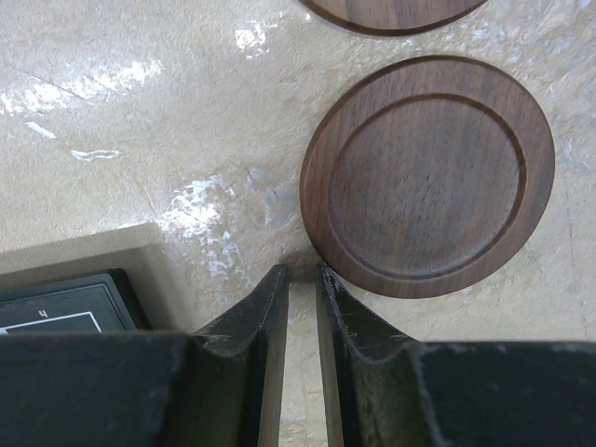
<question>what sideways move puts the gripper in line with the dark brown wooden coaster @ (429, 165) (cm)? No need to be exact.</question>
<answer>Estimate: 4 centimetres right.</answer>
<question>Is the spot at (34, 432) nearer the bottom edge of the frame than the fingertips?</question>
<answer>Yes.</answer>
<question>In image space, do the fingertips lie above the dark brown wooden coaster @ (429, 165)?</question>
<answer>No.</answer>
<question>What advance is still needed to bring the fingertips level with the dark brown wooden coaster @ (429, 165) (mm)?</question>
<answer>Roughly 17 millimetres.</answer>
